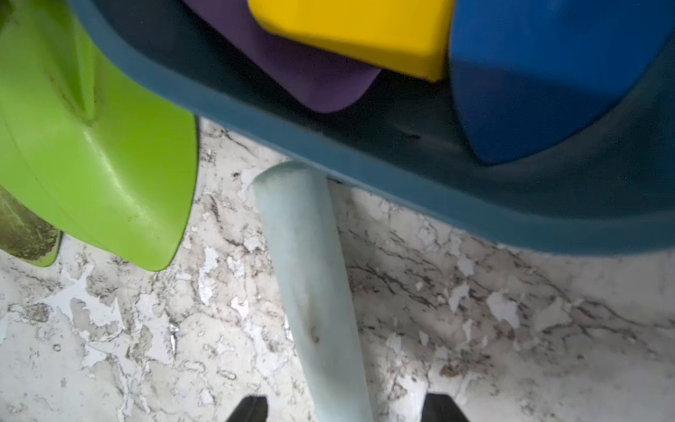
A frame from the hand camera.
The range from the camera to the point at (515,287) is 12.1 centimeters.
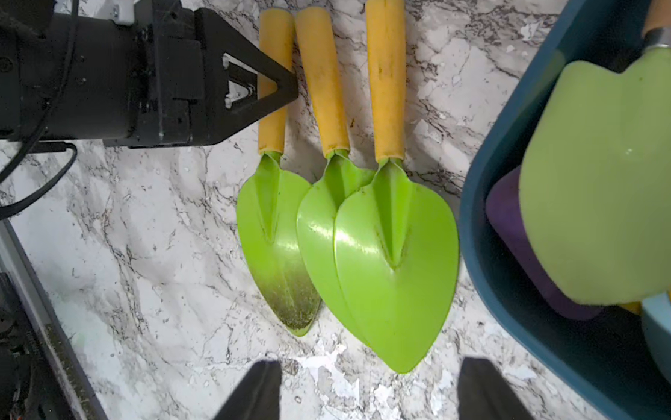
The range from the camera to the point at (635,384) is 16.5 centimeters.
